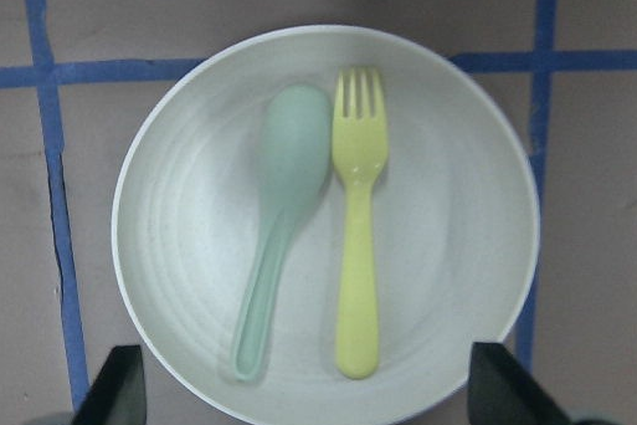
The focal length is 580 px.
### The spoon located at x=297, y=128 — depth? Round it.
about 28 cm

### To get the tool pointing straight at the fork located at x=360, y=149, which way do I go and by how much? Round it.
right 3 cm, then up 5 cm

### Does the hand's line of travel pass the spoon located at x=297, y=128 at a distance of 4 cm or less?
no

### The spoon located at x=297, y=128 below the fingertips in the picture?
no

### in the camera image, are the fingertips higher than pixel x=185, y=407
yes

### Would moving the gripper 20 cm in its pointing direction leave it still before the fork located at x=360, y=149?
no

